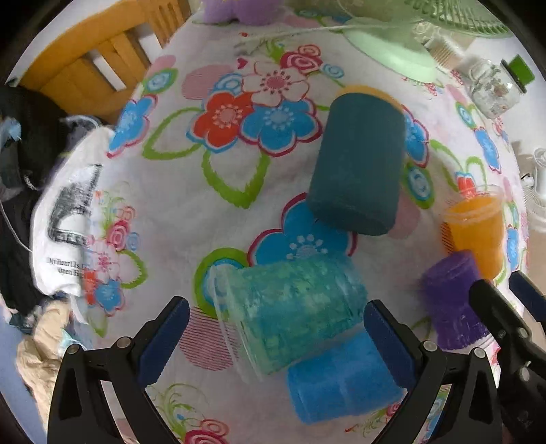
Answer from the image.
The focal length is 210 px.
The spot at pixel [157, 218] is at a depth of 159 mm.
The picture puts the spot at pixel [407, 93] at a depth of 182 mm.
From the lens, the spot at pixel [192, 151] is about 166 mm away.
